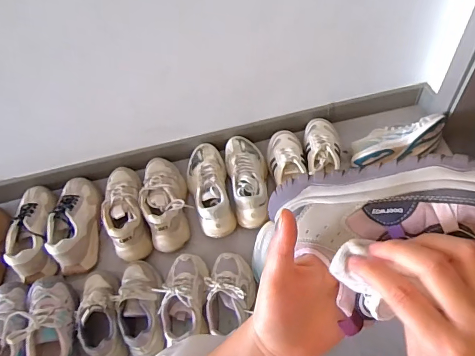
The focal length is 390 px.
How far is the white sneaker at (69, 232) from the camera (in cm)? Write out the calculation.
Edge pixels: (73, 178), (71, 275)
Actual span across the view ~ 23.7 cm
Span in pixels = sqrt((73 - 71)**2 + (275 - 178)**2) = 97 px
Depth = focal length * actual span / span in pixels = 390 * 23.7 / 97 = 95.3 cm
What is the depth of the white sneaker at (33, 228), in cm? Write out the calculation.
Edge pixels: (30, 188), (31, 283)
Actual span across the view ~ 23.1 cm
Span in pixels = sqrt((31 - 30)**2 + (283 - 188)**2) = 95 px
Depth = focal length * actual span / span in pixels = 390 * 23.1 / 95 = 94.8 cm
